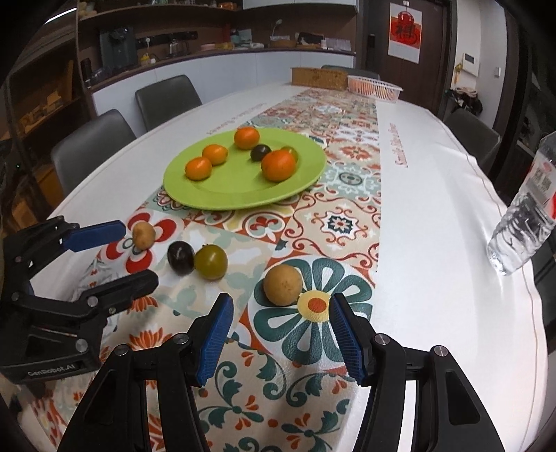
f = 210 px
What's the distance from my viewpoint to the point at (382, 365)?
roughly 62 millimetres

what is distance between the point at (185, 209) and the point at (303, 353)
roughly 197 millimetres

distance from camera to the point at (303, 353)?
roughly 130 millimetres

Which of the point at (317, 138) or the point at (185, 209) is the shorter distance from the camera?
the point at (185, 209)

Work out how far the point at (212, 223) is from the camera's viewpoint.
roughly 214 millimetres

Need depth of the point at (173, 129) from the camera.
roughly 450 millimetres

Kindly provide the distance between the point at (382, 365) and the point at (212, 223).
roughly 196 millimetres

